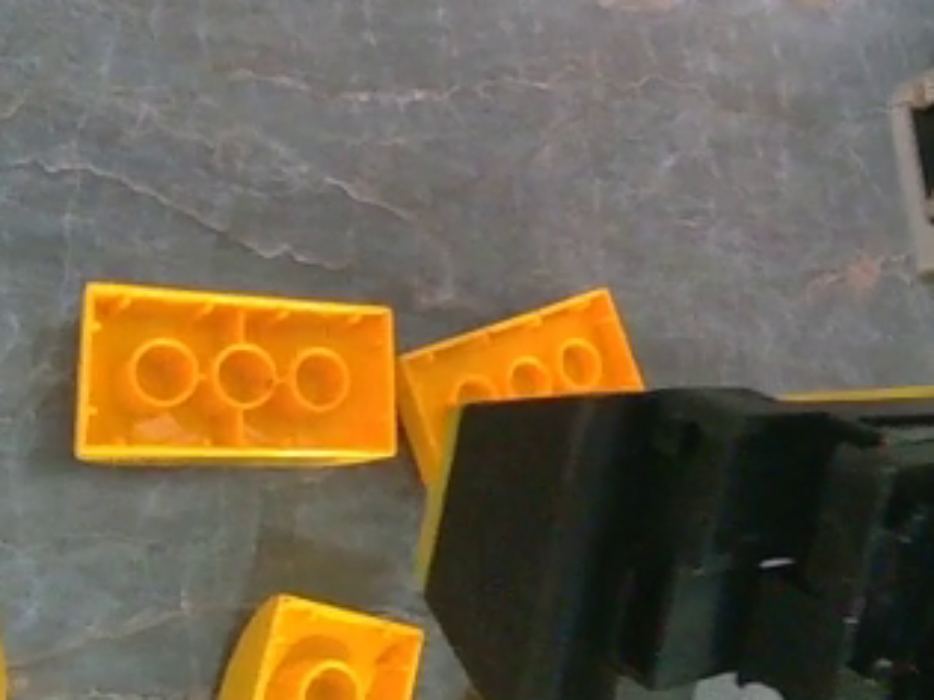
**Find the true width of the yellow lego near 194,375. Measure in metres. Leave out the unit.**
0.032

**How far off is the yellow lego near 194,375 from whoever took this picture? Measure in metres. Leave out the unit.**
0.226

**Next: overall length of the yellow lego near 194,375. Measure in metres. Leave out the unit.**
0.063

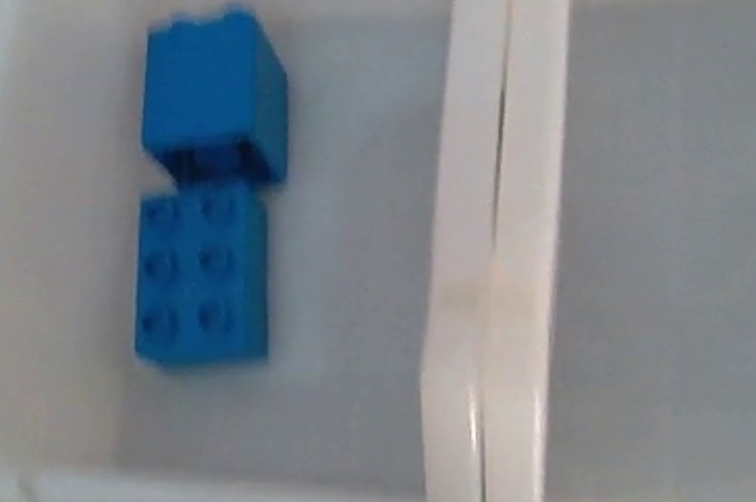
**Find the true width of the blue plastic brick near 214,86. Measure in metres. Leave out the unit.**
0.041

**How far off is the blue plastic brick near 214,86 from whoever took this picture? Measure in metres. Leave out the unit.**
0.219

